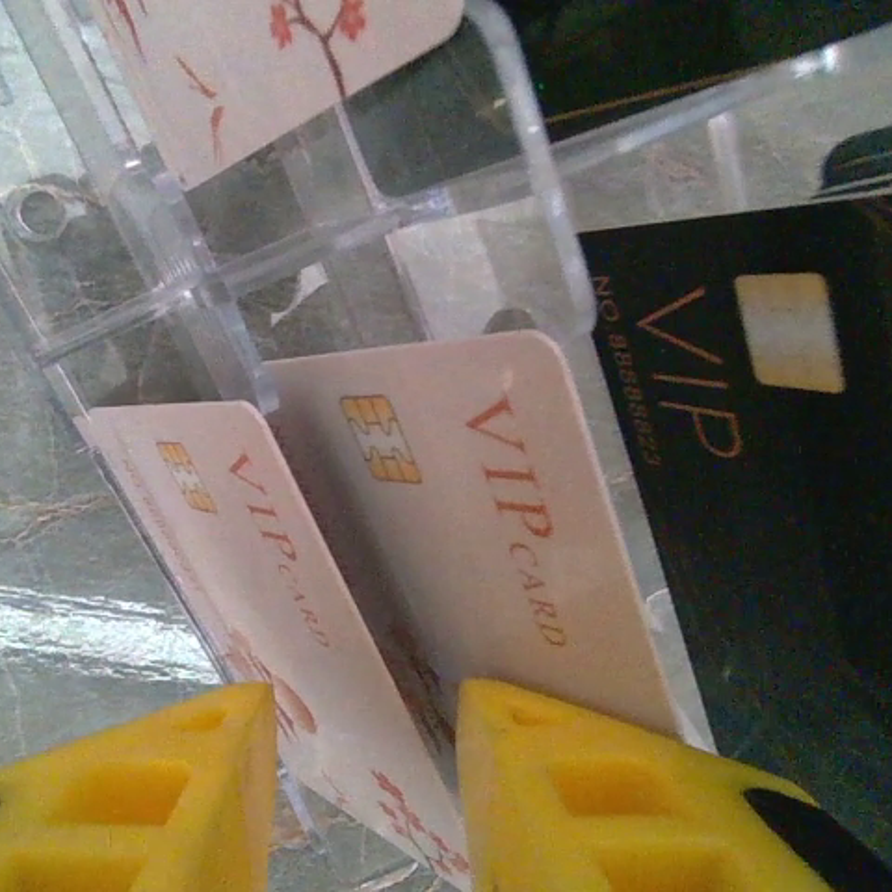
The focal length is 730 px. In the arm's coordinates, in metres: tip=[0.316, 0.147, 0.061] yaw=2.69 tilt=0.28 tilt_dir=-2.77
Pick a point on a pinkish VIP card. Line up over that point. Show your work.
Pinkish VIP card: at (201, 472)
Going straight down, the gripper lands at: (362, 697)
Error right in the picture: about -0.019 m
Error up in the picture: about 0.028 m
Picture right, in the arm's axes = (cos(yaw), sin(yaw)) = (cos(2.69), sin(2.69)) = (-0.900, 0.436)
Picture up, in the arm's axes = (-sin(yaw), cos(yaw)) = (-0.436, -0.900)
Move = error right * picture right + error up * picture up = -0.019 * (-0.900, 0.436) + 0.028 * (-0.436, -0.900) = (0.005, -0.033) m
Goal = tip + move = (0.316, 0.147) + (0.005, -0.033) = (0.321, 0.114) m
Distance to move = sqrt(0.005^2 + (-0.033)^2) = 0.033 m
Lined up before the move (within 0.02 m)? 0.033 >= 0.02, so no
